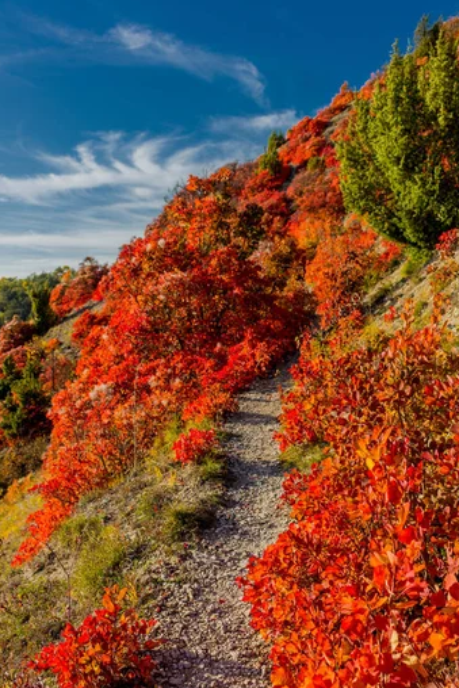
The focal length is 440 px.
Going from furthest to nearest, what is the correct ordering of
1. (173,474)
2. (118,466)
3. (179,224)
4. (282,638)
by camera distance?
(179,224)
(118,466)
(173,474)
(282,638)

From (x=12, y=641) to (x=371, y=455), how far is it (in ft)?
20.4

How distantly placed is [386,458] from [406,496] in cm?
50

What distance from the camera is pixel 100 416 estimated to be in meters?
13.3

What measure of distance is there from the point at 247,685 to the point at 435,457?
351 cm

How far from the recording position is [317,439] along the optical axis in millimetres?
9658

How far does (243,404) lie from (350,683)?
10489mm

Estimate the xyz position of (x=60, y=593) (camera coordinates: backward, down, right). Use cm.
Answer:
(-710, 389, -263)

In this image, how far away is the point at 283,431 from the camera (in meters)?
10.7

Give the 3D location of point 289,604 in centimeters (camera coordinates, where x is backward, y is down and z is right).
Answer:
(-459, 264, 61)

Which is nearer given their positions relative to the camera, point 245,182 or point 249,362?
point 249,362

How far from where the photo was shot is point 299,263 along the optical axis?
943 inches

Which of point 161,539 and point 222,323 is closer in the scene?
point 161,539

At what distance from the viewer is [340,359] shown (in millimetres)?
5614

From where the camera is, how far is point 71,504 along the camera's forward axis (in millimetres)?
10423

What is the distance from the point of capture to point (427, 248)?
14482 millimetres

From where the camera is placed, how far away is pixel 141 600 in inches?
253

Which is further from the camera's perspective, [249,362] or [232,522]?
[249,362]

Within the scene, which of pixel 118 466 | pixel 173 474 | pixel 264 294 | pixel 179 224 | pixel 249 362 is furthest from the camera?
pixel 179 224

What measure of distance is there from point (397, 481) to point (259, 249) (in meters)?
23.5

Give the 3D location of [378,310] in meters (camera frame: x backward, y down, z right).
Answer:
(-14.73, -1.12, 4.99)

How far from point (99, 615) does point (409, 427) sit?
3.96 meters

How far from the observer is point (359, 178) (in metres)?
15.3
